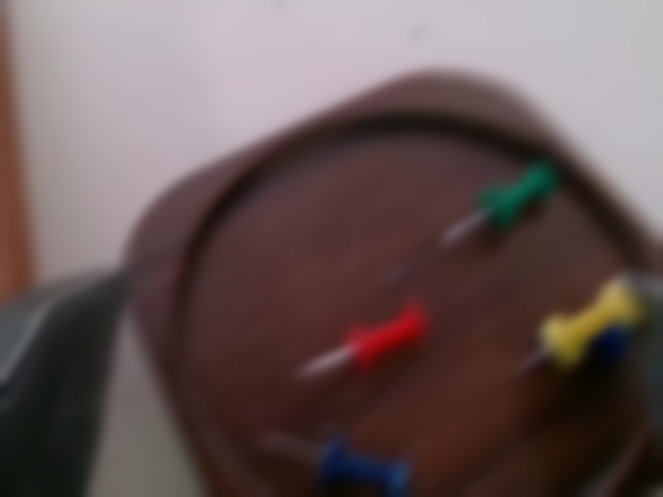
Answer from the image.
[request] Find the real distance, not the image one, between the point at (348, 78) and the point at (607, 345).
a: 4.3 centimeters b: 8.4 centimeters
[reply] b
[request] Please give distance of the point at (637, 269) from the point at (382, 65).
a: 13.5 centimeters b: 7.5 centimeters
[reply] b
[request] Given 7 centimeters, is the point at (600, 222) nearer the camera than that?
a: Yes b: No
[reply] b
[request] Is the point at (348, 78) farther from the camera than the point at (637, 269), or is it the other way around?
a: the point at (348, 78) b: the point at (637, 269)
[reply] a
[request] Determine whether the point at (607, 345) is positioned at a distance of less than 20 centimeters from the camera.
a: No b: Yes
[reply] b
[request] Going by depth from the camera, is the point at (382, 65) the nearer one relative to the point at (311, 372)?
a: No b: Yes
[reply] a
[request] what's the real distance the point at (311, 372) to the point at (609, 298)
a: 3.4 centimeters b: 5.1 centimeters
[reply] b
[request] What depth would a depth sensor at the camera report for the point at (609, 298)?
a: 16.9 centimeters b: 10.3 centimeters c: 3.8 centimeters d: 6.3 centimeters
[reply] b
